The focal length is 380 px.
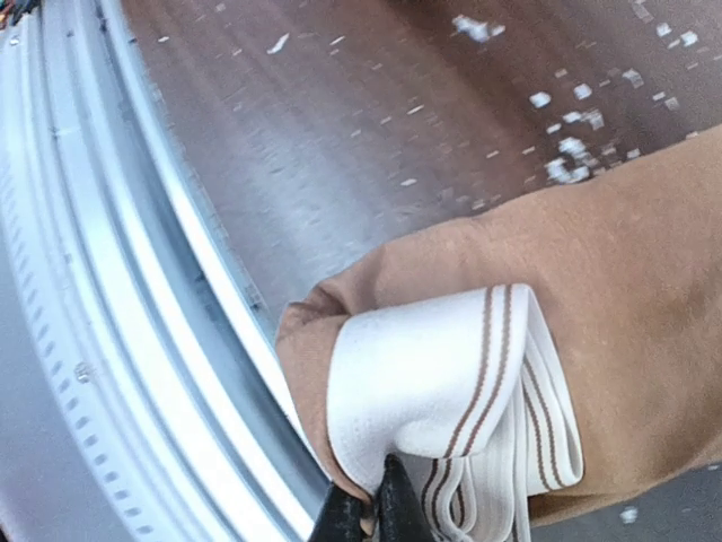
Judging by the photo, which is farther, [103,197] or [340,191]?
[103,197]

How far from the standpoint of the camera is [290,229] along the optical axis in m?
0.115

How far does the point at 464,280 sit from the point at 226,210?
0.266 feet

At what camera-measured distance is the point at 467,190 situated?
0.100 m

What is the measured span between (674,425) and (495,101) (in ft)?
0.316

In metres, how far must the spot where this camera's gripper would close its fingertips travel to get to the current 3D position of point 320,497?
0.048

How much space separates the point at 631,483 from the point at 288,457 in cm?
11.1

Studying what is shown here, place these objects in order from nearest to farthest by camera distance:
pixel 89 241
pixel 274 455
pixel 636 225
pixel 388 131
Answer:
pixel 636 225
pixel 388 131
pixel 274 455
pixel 89 241

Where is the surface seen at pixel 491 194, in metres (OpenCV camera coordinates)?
(0.034, -0.020, 0.098)

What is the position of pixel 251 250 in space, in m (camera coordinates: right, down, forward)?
(-0.037, -0.006, 0.120)

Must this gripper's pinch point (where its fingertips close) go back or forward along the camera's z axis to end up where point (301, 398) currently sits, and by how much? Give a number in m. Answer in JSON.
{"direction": "back", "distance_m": 0.019}

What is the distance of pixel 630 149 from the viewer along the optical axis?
8.5cm

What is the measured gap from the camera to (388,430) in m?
0.069

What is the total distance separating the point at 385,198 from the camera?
0.106 m

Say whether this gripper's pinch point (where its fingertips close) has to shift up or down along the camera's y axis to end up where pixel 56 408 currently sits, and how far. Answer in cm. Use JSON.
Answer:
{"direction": "down", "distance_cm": 2.7}

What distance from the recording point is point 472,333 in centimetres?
6.5

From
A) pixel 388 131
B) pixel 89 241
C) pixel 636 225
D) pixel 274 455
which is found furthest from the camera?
pixel 89 241

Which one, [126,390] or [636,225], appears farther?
[126,390]

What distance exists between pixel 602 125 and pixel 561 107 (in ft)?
0.043

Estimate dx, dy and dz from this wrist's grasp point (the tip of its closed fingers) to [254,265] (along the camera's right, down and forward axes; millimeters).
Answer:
(-37, -55, 28)

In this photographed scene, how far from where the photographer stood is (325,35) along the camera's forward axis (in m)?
0.109

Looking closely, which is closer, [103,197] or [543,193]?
[543,193]

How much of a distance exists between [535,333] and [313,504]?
10.3 cm

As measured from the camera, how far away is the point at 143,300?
0.450ft

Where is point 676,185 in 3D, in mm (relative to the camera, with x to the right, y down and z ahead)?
(76, -20, 72)

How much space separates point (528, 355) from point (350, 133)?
0.078 meters

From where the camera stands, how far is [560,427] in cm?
7.3
